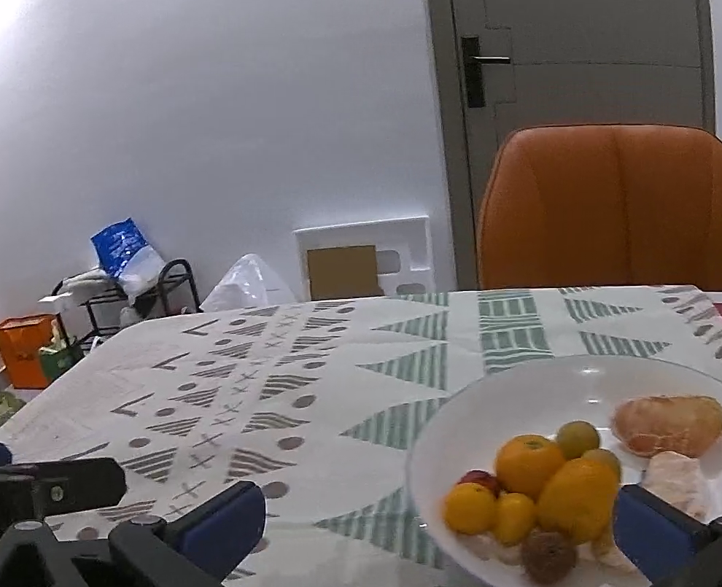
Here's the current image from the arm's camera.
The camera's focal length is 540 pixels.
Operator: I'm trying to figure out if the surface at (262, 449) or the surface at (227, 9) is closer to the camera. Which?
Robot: The closer one is the surface at (262, 449).
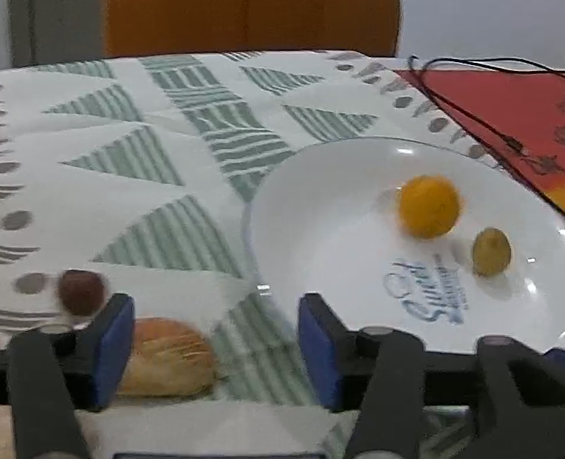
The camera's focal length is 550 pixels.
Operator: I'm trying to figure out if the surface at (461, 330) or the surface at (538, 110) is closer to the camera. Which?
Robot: The closer one is the surface at (461, 330).
